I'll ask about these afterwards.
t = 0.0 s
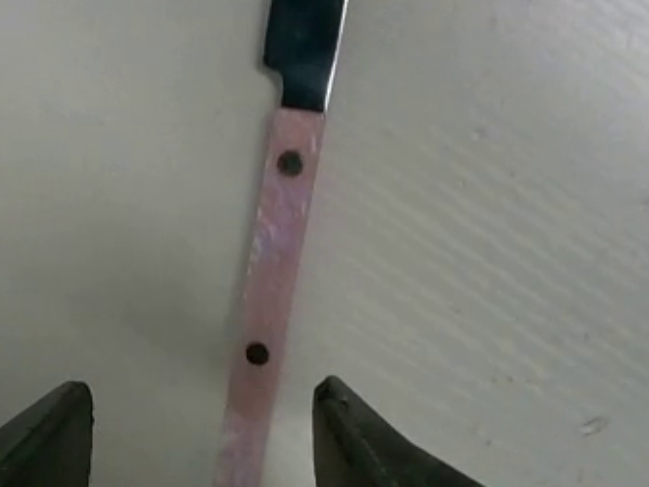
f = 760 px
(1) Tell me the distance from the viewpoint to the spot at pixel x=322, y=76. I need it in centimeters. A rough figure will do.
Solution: Approx. 17 centimeters.
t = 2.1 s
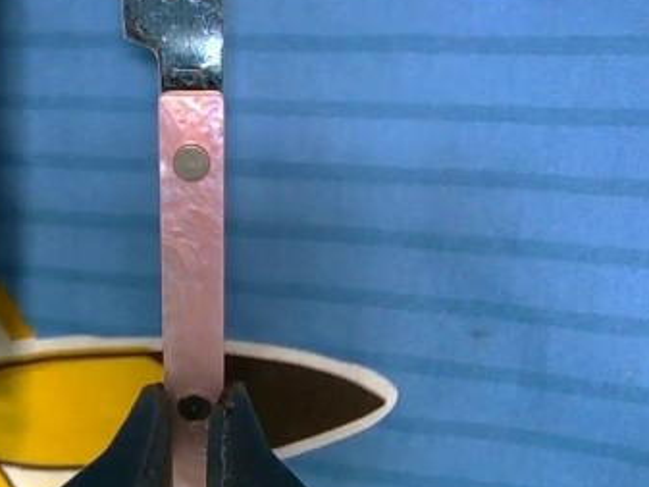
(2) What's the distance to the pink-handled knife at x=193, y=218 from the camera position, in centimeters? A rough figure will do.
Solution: Approx. 14 centimeters.
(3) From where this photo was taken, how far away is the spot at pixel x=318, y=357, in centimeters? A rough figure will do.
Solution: Approx. 15 centimeters.
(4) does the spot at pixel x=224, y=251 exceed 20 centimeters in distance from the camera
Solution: No.
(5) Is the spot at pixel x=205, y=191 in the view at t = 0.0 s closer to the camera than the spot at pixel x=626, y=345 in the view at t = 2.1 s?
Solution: No.
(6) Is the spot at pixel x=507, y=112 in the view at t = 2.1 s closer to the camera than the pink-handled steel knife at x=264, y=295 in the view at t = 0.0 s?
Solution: Yes.
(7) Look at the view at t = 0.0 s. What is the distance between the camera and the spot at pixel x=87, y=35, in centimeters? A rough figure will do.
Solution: Approx. 18 centimeters.
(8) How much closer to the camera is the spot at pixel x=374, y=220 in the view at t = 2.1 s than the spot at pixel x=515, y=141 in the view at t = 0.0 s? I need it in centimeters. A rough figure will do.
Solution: 3 centimeters.
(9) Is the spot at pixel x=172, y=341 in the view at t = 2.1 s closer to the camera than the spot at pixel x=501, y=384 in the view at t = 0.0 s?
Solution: Yes.
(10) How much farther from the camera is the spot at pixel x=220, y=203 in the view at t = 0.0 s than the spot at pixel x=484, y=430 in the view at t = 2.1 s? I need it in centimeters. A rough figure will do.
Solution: 3 centimeters.
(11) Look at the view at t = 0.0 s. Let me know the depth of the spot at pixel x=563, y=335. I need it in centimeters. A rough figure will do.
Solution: Approx. 18 centimeters.
